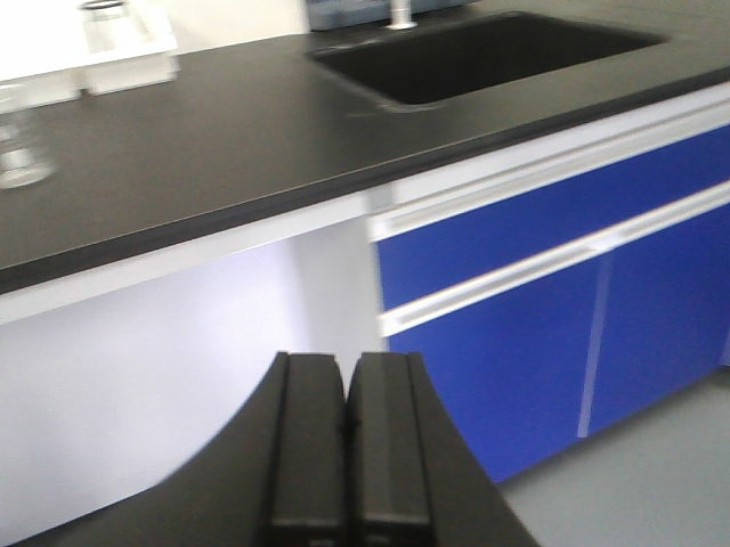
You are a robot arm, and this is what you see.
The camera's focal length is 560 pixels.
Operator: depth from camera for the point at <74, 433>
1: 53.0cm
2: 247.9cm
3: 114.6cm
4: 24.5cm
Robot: 3: 114.6cm
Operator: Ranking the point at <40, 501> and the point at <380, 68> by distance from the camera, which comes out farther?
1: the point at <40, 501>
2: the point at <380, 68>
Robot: 1: the point at <40, 501>
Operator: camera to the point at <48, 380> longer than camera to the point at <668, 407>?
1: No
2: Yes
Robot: 1: No
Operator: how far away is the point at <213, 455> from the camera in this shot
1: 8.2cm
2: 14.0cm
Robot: 1: 8.2cm
